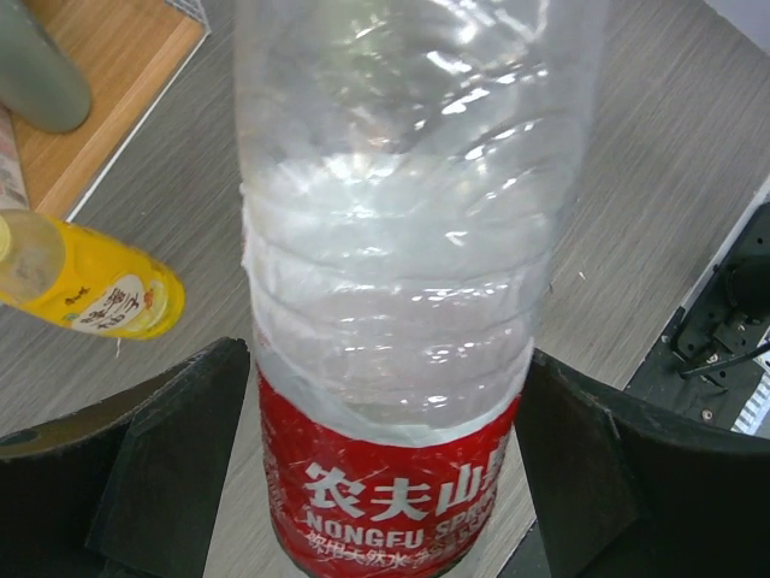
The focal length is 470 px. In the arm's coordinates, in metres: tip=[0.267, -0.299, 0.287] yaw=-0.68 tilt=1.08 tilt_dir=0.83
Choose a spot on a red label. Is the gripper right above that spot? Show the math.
Red label: pixel (359, 508)
Spot straight below the gripper: (375, 349)
Gap right in the picture: about -0.009 m
Gap up in the picture: about -0.034 m
Picture right, in the arm's axes = (cos(yaw), sin(yaw)) = (cos(-0.68), sin(-0.68)) = (0.778, -0.629)
Picture up, in the arm's axes = (-sin(yaw), cos(yaw)) = (0.629, 0.778)
Move = gap right * picture right + gap up * picture up = -0.009 * (0.778, -0.629) + (-0.034) * (0.629, 0.778) = (-0.028, -0.021) m
New position = tip + move = (0.267, -0.299) + (-0.028, -0.021) = (0.239, -0.320) m
Length of the move = sqrt((-0.028)^2 + (-0.021)^2) = 0.035 m
Lined up (within 0.02 m)? 0.035 >= 0.02, so no
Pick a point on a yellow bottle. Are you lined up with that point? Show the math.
Yellow bottle: pixel (70, 276)
Spot straight below the gripper: (375, 349)
Gap right in the picture: about -0.147 m
Gap up in the picture: about 0.045 m
Picture right, in the arm's axes = (cos(yaw), sin(yaw)) = (cos(-0.68), sin(-0.68)) = (0.778, -0.629)
Picture up, in the arm's axes = (-sin(yaw), cos(yaw)) = (0.629, 0.778)
Move = gap right * picture right + gap up * picture up = -0.147 * (0.778, -0.629) + 0.045 * (0.629, 0.778) = (-0.086, 0.127) m
New position = tip + move = (0.267, -0.299) + (-0.086, 0.127) = (0.181, -0.172) m
Length of the move = sqrt((-0.086)^2 + 0.127^2) = 0.153 m
Lined up (within 0.02 m)? 0.153 >= 0.02, so no
